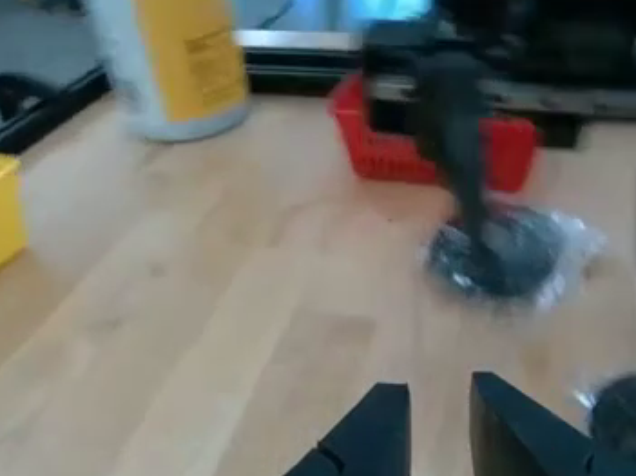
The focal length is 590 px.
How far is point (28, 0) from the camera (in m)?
3.898
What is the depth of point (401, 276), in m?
0.351
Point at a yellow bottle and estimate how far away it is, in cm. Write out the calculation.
Location: (156, 4)
Opposite edges: (104, 58), (230, 24)
Size in pixels = sqrt((230 - 104)^2 + (58 - 24)^2) = 131 px
True size: about 10.3 cm
Distance from the camera = focal length * true size / size in pixels = 590 * 10.3 / 131 = 46.4 cm
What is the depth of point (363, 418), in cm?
8.5
